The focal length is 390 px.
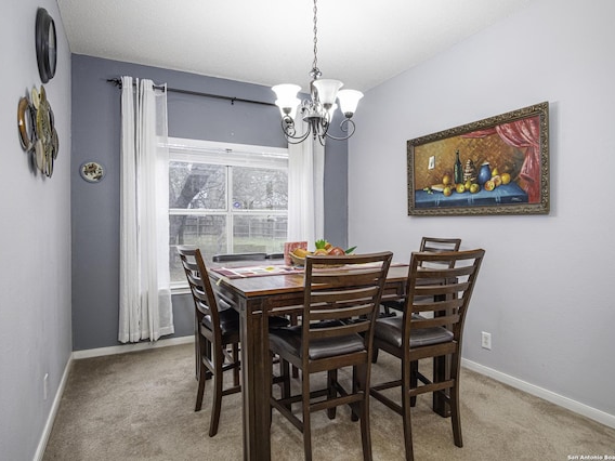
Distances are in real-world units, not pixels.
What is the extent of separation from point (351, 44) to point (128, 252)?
101 inches

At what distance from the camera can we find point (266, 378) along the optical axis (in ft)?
5.70

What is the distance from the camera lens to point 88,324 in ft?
11.0

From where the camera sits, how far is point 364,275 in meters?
1.66

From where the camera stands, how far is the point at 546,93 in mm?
2458

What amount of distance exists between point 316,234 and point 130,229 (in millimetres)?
1837

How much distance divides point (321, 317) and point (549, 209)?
1762 millimetres

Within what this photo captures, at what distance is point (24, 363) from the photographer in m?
1.66

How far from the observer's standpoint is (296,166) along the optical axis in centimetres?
411

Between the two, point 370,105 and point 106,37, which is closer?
point 106,37

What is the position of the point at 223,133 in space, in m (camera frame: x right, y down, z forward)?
(-0.83, -0.96, 3.85)

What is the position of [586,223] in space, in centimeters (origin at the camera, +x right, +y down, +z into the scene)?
(164, -4, 225)

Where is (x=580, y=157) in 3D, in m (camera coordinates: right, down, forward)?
(1.63, -0.43, 2.28)

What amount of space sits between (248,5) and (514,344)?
294cm

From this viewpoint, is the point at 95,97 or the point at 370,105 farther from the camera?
the point at 370,105

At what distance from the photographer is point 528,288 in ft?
8.49

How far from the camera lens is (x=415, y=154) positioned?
3.49m

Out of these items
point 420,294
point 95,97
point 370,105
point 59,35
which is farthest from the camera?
point 370,105

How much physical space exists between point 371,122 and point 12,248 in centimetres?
338

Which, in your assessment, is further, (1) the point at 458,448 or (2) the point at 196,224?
(2) the point at 196,224

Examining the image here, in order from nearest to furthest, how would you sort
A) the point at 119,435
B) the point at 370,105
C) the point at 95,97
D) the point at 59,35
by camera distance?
1. the point at 119,435
2. the point at 59,35
3. the point at 95,97
4. the point at 370,105

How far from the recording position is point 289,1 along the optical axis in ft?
8.35

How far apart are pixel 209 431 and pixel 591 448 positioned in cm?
195
